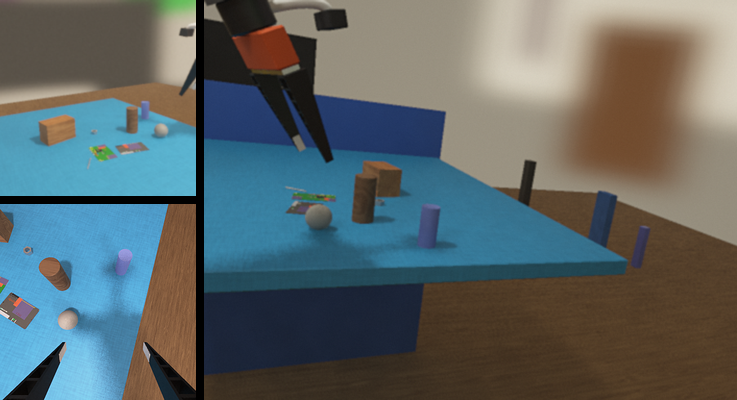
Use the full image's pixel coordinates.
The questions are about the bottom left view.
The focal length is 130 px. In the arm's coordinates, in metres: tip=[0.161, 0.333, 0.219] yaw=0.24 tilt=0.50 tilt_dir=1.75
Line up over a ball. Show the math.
Ball: at (67, 320)
Spot straight below the gripper: (103, 340)
Gap right in the picture ~ -0.073 m
Gap up in the picture ~ 0.042 m
Picture right, in the arm's axes = (cos(yaw), sin(yaw)) = (cos(0.24), sin(0.24)) = (0.971, 0.238)
Picture up, in the arm's axes = (-sin(yaw), cos(yaw)) = (-0.238, 0.971)
Move = gap right * picture right + gap up * picture up = -0.073 * (0.971, 0.238) + 0.042 * (-0.238, 0.971) = (-0.081, 0.023) m
New position = tip + move = (0.161, 0.333) + (-0.081, 0.023) = (0.080, 0.356) m
Length of the move = sqrt((-0.081)**2 + 0.023**2) = 0.084 m
Lined up before the move (within 0.02 m)? 0.084 >= 0.02, so no
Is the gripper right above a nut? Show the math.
Nut: at (27, 249)
Spot straight below the gripper: (103, 340)
Gap right in the picture ~ -0.203 m
Gap up in the picture ~ 0.231 m
Picture right, in the arm's axes = (cos(yaw), sin(yaw)) = (cos(0.24), sin(0.24)) = (0.971, 0.238)
Picture up, in the arm's axes = (-sin(yaw), cos(yaw)) = (-0.238, 0.971)
Move = gap right * picture right + gap up * picture up = -0.203 * (0.971, 0.238) + 0.231 * (-0.238, 0.971) = (-0.252, 0.176) m
New position = tip + move = (0.161, 0.333) + (-0.252, 0.176) = (-0.091, 0.509) m
Length of the move = sqrt((-0.252)**2 + 0.176**2) = 0.307 m
Lined up (within 0.02 m)? 0.307 >= 0.02, so no
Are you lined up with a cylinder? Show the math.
Cylinder: at (54, 273)
Spot straight below the gripper: (103, 340)
Gap right in the picture ~ -0.092 m
Gap up in the picture ~ 0.123 m
Picture right, in the arm's axes = (cos(yaw), sin(yaw)) = (cos(0.24), sin(0.24)) = (0.971, 0.238)
Picture up, in the arm's axes = (-sin(yaw), cos(yaw)) = (-0.238, 0.971)
Move = gap right * picture right + gap up * picture up = -0.092 * (0.971, 0.238) + 0.123 * (-0.238, 0.971) = (-0.119, 0.098) m
New position = tip + move = (0.161, 0.333) + (-0.119, 0.098) = (0.042, 0.431) m
Length of the move = sqrt((-0.119)**2 + 0.098**2) = 0.154 m
Lined up (within 0.02 m)? 0.154 >= 0.02, so no
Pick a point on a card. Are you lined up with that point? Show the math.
Card: at (17, 310)
Spot straight below the gripper: (103, 340)
Gap right in the picture ~ -0.203 m
Gap up in the picture ~ 0.068 m
Picture right, in the arm's axes = (cos(yaw), sin(yaw)) = (cos(0.24), sin(0.24)) = (0.971, 0.238)
Picture up, in the arm's axes = (-sin(yaw), cos(yaw)) = (-0.238, 0.971)
Move = gap right * picture right + gap up * picture up = -0.203 * (0.971, 0.238) + 0.068 * (-0.238, 0.971) = (-0.213, 0.018) m
New position = tip + move = (0.161, 0.333) + (-0.213, 0.018) = (-0.052, 0.351) m
Length of the move = sqrt((-0.213)**2 + 0.018**2) = 0.214 m
Lined up (within 0.02 m)? 0.214 >= 0.02, so no
